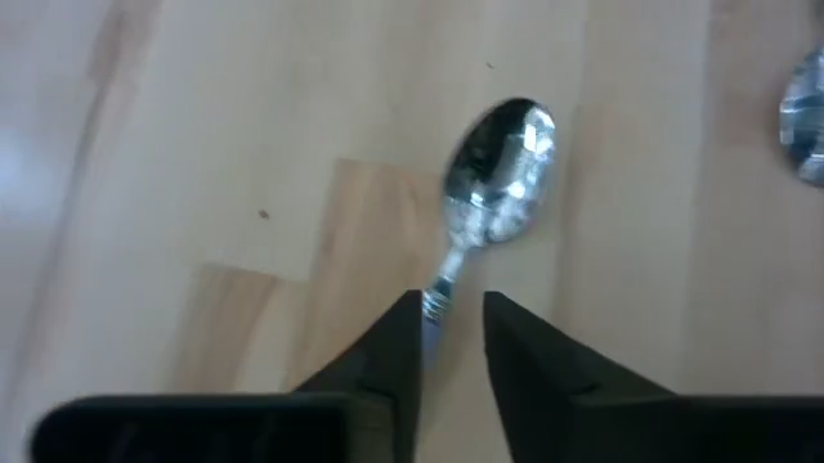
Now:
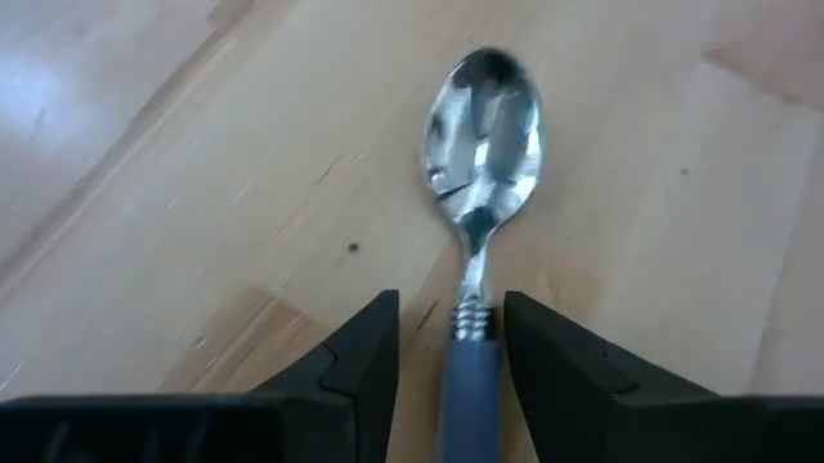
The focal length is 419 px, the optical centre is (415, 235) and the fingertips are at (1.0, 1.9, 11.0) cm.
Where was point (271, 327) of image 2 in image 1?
[229, 286]
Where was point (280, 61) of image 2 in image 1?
[158, 91]
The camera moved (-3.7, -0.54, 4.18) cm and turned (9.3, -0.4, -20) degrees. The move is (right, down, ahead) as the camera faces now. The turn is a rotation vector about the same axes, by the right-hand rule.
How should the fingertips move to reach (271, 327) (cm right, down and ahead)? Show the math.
Match in image 1: (229, 286)
Lens distortion: small
Without the rotation = (229, 286) rotated by (-9.3, 0.4, 20) degrees = (211, 287)
Shift in x = 211 − 271 = -60 px
Pixels from centre = 211 − 415 = -204 px
Depth = (focal length × move right − pixels from centre × move ahead) ÷ shift = (419 × (-3.7) − (-204) × 4.18) ÷ (-60) = (-1550.3 − (-852.72)) ÷ (-60) = -697.58 ÷ (-60) = 11.6 cm
Right of the camera = (x − centre x) × depth ÷ focal length = (271 − 415) × 11.6 ÷ 419 = -4.0 cm
Down from the camera = (y − centre y) × depth ÷ focal length = (327 − 235) × 11.6 ÷ 419 = 2.5 cm
Offset = (right, down, depth) − fingertips = (-4.0, 2.5, 11.6) − (1.0, 1.9, 11.0) = (-5.0, 0.6, 0.6) cm
If I closed now, would that point be between the fingertips? no
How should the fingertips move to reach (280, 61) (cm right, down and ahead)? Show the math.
Match in image 1: (158, 91)
Lens distortion: small
Without the rotation = (158, 91) rotated by (-9.3, 0.4, 20) degrees = (226, 90)
Shift in x = 226 − 280 = -54 px
Pixels from centre = 226 − 415 = -189 px
Depth = (focal length × move right − pixels from centre × move ahead) ÷ shift = (419 × (-3.7) − (-189) × 4.18) ÷ (-54) = (-1550.3 − (-790.02)) ÷ (-54) = -760.28 ÷ (-54) = 14.1 cm
Right of the camera = (x − centre x) × depth ÷ focal length = (280 − 415) × 14.1 ÷ 419 = -4.5 cm
Down from the camera = (y − centre y) × depth ÷ focal length = (61 − 235) × 14.1 ÷ 419 = -5.9 cm
Offset = (right, down, depth) − fingertips = (-4.5, -5.9, 14.1) − (1.0, 1.9, 11.0) = (-5.5, -7.8, 3.1) cm
If I closed now, would that point be between the fingertips? no
